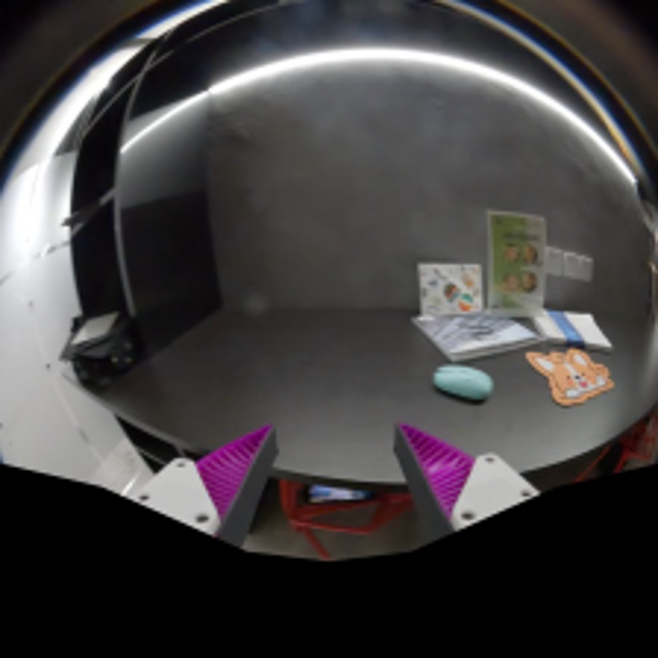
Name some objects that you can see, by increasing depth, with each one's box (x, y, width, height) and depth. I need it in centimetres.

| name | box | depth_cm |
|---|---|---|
| teal computer mouse | [432, 364, 62, 36] | 38.2 |
| red stool | [279, 482, 135, 79] | 43.0 |
| magazine | [414, 314, 129, 47] | 55.4 |
| green booklet | [488, 212, 58, 105] | 55.7 |
| white illustrated card | [417, 264, 65, 50] | 69.3 |

